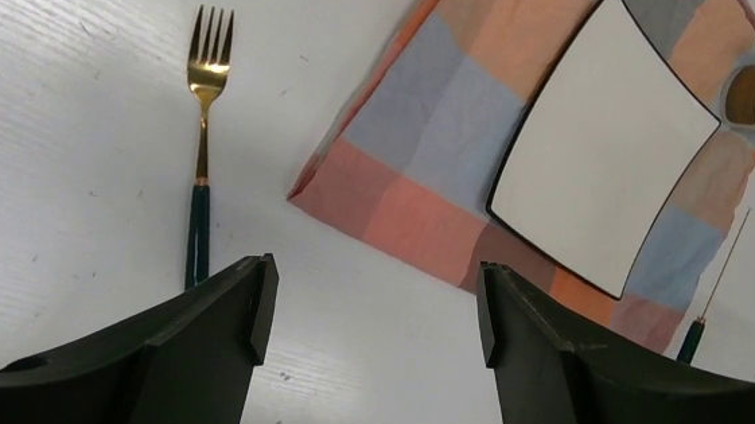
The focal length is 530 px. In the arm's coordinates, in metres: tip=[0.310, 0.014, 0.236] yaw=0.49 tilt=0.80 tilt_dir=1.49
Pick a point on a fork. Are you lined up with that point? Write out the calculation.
Fork: pixel (207, 62)
Going straight down, the gripper lands at: (219, 166)
Error right in the picture: about -0.004 m
Error up in the picture: about 0.065 m
Picture right, in the arm's axes = (cos(yaw), sin(yaw)) = (cos(0.49), sin(0.49)) = (0.882, 0.471)
Picture up, in the arm's axes = (-sin(yaw), cos(yaw)) = (-0.471, 0.882)
Move = error right * picture right + error up * picture up = -0.004 * (0.882, 0.471) + 0.065 * (-0.471, 0.882) = (-0.034, 0.055) m
Target = tip + move = (0.310, 0.014) + (-0.034, 0.055) = (0.276, 0.069) m
Distance to move = sqrt((-0.034)^2 + 0.055^2) = 0.065 m
Lined up (within 0.02 m)? 0.065 >= 0.02, so no
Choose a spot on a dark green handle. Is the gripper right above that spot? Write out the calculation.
Dark green handle: pixel (198, 230)
Going straight down, the gripper lands at: (219, 166)
Error right in the picture: about -0.017 m
Error up in the picture: about -0.040 m
Picture right, in the arm's axes = (cos(yaw), sin(yaw)) = (cos(0.49), sin(0.49)) = (0.882, 0.471)
Picture up, in the arm's axes = (-sin(yaw), cos(yaw)) = (-0.471, 0.882)
Move = error right * picture right + error up * picture up = -0.017 * (0.882, 0.471) + (-0.040) * (-0.471, 0.882) = (0.004, -0.043) m
Target = tip + move = (0.310, 0.014) + (0.004, -0.043) = (0.314, -0.029) m
Distance to move = sqrt(0.004^2 + (-0.043)^2) = 0.043 m
Lined up (within 0.02 m)? 0.043 >= 0.02, so no
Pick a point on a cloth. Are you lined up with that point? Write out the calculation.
Cloth: pixel (401, 172)
Going straight down, the gripper lands at: (219, 166)
Error right in the picture: about 0.128 m
Error up in the picture: about -0.011 m
Picture right, in the arm's axes = (cos(yaw), sin(yaw)) = (cos(0.49), sin(0.49)) = (0.882, 0.471)
Picture up, in the arm's axes = (-sin(yaw), cos(yaw)) = (-0.471, 0.882)
Move = error right * picture right + error up * picture up = 0.128 * (0.882, 0.471) + (-0.011) * (-0.471, 0.882) = (0.118, 0.051) m
Target = tip + move = (0.310, 0.014) + (0.118, 0.051) = (0.428, 0.065) m
Distance to move = sqrt(0.118^2 + 0.051^2) = 0.129 m
Lined up (within 0.02 m)? 0.129 >= 0.02, so no
